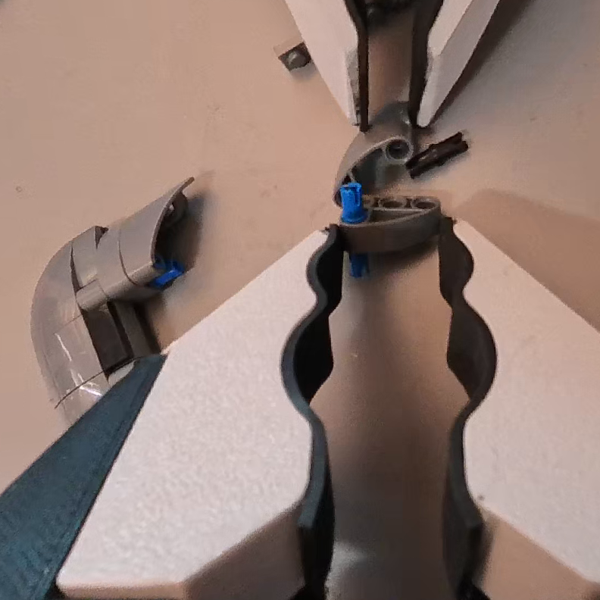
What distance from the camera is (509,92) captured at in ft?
0.488

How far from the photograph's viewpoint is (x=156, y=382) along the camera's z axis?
9.2 cm

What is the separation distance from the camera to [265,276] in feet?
0.375

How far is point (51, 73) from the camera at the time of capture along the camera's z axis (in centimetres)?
20.3

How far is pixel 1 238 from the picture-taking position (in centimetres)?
20.1

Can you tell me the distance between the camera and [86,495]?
7.7 cm

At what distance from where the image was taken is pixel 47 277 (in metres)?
0.179

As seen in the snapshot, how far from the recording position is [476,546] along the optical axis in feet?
0.224

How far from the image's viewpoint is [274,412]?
8.5 cm
